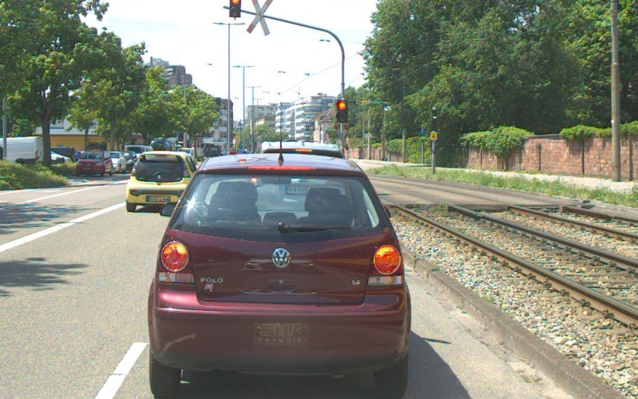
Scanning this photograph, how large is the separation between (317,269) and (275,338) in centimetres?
44

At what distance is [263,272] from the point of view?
5182 mm

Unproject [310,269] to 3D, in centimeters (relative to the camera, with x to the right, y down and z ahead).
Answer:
(-5, 38, 517)

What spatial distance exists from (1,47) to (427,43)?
39679 mm

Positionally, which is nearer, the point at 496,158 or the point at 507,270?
the point at 507,270

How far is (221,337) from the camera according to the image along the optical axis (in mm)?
5018

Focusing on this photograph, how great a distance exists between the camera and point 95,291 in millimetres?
9661

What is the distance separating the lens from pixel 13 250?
1317cm

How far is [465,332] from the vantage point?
8.03 meters

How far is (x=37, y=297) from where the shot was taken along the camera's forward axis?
919cm

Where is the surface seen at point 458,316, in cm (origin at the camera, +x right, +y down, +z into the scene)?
(133, 106, 872)

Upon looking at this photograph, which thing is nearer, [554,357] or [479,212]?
[554,357]

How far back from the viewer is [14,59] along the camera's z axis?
132ft

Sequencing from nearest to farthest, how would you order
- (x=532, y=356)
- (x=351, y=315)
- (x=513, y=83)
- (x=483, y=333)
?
(x=351, y=315)
(x=532, y=356)
(x=483, y=333)
(x=513, y=83)

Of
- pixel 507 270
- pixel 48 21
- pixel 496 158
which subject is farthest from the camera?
pixel 496 158

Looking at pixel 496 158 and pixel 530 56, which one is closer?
pixel 496 158

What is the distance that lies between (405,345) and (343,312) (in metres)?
0.40

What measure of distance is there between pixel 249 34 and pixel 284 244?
2508 cm

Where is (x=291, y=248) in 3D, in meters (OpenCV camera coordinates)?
(-0.16, 0.26, 5.14)

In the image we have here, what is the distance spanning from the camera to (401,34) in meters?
72.8

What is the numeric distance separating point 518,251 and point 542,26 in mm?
58887

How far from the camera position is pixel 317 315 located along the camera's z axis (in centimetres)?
514

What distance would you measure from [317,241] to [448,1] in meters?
67.4
